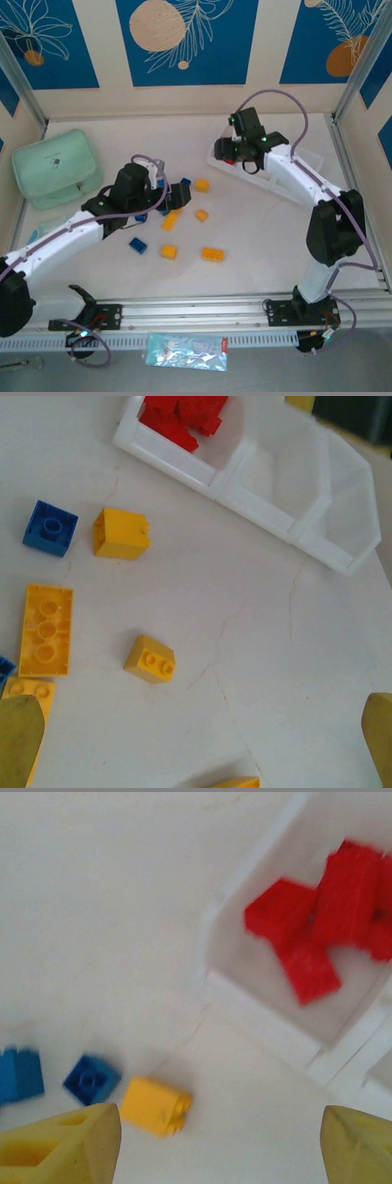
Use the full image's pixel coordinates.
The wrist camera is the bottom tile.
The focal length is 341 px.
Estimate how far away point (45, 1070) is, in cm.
29.8
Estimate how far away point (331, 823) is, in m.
0.27
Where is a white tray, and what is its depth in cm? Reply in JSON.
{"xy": [257, 1013], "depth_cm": 22.6}
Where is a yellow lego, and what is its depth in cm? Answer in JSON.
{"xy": [156, 1105], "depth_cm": 23.9}
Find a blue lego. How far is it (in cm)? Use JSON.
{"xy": [91, 1078], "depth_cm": 26.8}
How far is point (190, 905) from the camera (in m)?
0.30
